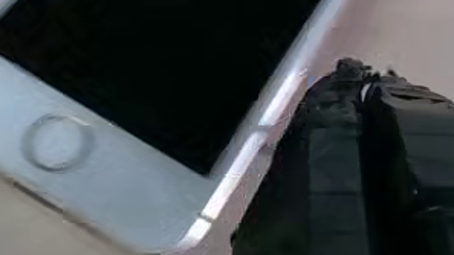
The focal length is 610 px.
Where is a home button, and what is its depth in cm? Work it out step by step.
Position in the image: (57, 142)
Edges: (22, 142), (92, 142)
Span in pixels = 92 − 22 = 70 px
Actual span ≈ 1.3 cm
Distance from the camera = focal length × actual span / span in pixels = 610 × 1.3 / 70 = 11.3 cm
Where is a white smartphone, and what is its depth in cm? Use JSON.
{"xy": [126, 78], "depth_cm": 11.8}
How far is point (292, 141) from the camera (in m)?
0.074
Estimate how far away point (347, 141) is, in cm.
7.0
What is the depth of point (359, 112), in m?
0.081
